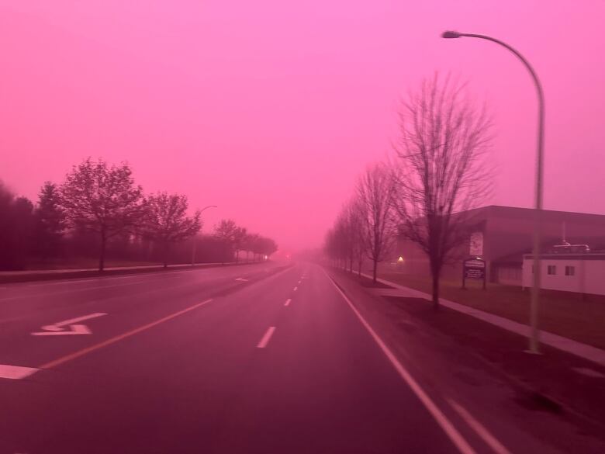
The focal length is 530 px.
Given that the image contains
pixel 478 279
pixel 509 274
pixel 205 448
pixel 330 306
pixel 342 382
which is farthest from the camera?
pixel 509 274

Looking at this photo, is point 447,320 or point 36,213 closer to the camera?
point 447,320

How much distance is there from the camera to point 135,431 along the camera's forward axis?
17.5ft

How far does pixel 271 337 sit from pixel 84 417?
261 inches

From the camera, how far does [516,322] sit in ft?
57.0

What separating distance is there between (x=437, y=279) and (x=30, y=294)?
1555 centimetres

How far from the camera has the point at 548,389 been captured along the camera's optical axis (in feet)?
26.3

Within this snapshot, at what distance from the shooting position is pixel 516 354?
10.9m

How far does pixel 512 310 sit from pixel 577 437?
17889 millimetres

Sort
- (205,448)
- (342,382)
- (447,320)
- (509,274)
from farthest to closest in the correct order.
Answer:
1. (509,274)
2. (447,320)
3. (342,382)
4. (205,448)

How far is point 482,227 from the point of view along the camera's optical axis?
58.6m

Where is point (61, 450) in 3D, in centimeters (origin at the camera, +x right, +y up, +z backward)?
(-216, -200, -472)

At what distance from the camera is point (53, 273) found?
3475 centimetres

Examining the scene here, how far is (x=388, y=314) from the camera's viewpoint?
742 inches

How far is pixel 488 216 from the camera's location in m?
58.9

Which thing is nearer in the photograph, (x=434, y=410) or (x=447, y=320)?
(x=434, y=410)

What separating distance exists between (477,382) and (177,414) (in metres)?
4.93

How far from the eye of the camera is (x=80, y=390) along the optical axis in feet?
22.1

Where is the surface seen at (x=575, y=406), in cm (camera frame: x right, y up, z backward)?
(367, -241, -709)

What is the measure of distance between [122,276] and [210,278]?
630cm

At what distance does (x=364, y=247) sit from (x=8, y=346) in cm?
3398

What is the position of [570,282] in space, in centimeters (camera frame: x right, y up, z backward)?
(1943, -399, -3822)

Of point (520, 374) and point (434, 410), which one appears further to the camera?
point (520, 374)
